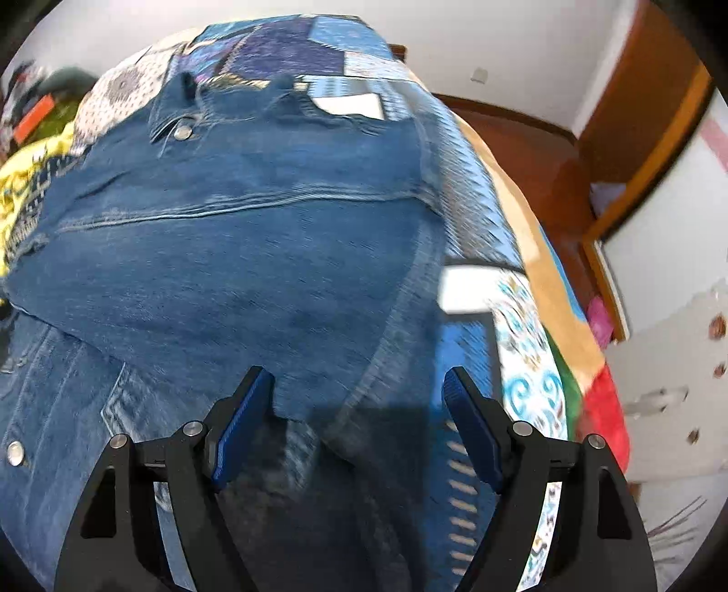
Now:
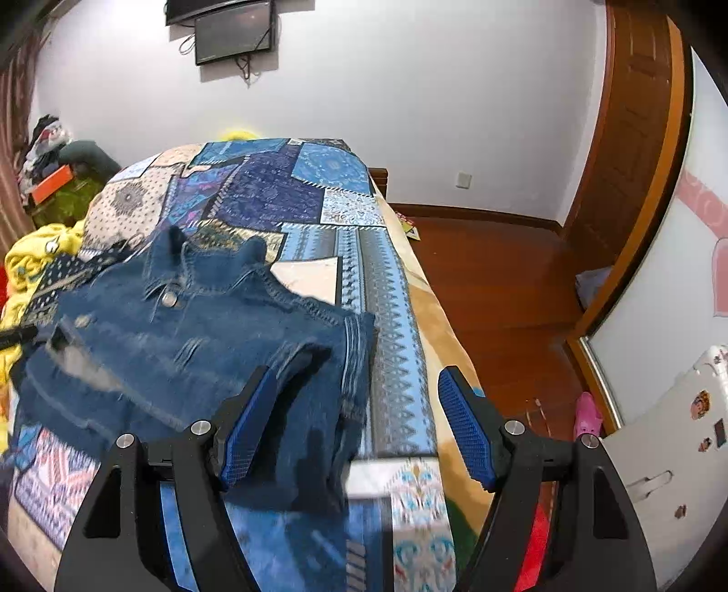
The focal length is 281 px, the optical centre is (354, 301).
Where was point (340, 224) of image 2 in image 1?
[367, 77]
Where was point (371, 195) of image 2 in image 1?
[394, 60]
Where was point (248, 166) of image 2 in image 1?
[260, 31]
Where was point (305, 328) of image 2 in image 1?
[357, 134]
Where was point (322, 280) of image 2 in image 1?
[364, 106]
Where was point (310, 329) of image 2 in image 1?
[363, 135]
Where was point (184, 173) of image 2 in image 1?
[186, 51]
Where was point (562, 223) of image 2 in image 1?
[578, 135]
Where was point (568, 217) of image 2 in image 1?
[584, 130]
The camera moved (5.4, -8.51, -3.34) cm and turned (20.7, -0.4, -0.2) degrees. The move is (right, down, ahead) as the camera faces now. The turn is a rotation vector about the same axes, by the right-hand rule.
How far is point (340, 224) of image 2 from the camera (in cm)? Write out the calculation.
Match in image 1: (367, 77)
Lens distortion: too large to triangulate
Depth ≈ 51.8 cm
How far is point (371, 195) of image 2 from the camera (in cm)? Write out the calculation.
Match in image 1: (394, 60)
Lens distortion: too large to triangulate
Depth ≈ 63.6 cm
